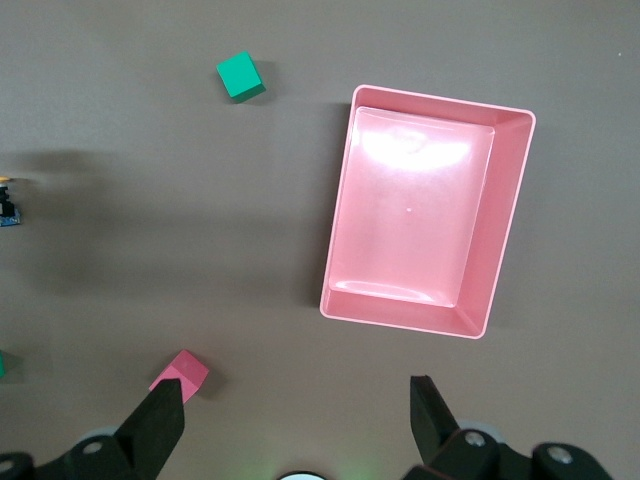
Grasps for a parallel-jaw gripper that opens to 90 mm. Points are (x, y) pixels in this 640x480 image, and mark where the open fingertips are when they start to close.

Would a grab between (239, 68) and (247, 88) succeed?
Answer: No

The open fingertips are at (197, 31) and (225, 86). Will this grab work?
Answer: No

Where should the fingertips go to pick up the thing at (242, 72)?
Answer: [[222, 89], [265, 68]]

